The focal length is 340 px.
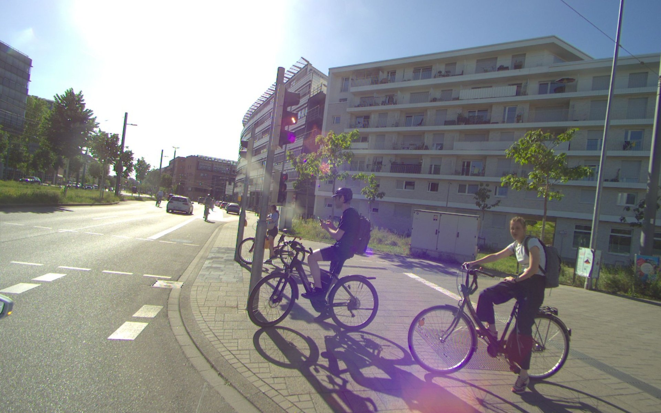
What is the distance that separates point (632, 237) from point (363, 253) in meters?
37.5

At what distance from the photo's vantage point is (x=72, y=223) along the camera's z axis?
1237 centimetres

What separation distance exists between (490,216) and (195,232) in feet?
104

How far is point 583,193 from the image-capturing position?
3252 centimetres

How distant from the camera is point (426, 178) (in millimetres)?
40258

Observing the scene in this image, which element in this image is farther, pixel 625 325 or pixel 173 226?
pixel 173 226

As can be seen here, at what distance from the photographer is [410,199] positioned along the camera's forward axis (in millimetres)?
41223

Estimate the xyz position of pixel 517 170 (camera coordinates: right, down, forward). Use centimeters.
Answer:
(1921, -449, 3515)

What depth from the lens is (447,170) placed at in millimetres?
39144

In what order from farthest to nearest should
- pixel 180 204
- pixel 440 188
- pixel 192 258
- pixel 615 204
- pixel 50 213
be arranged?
1. pixel 440 188
2. pixel 615 204
3. pixel 180 204
4. pixel 50 213
5. pixel 192 258

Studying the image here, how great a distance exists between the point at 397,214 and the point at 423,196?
4.15m

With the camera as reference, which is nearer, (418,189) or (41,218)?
(41,218)

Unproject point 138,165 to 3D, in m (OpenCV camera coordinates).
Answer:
(-29.29, -7.42, 51.49)

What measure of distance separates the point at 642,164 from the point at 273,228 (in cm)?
3649

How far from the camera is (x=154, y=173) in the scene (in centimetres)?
6303

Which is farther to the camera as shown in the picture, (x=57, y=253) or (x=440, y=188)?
(x=440, y=188)

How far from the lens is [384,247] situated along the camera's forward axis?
645 inches

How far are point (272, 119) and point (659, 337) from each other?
7.60 meters

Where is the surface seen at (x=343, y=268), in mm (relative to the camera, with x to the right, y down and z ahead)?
(157, 711, 4741)

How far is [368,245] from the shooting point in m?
4.54

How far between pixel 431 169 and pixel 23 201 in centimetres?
3560

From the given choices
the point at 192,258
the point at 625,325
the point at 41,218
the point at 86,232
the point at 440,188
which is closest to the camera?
the point at 625,325

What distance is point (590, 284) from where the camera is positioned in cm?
1066
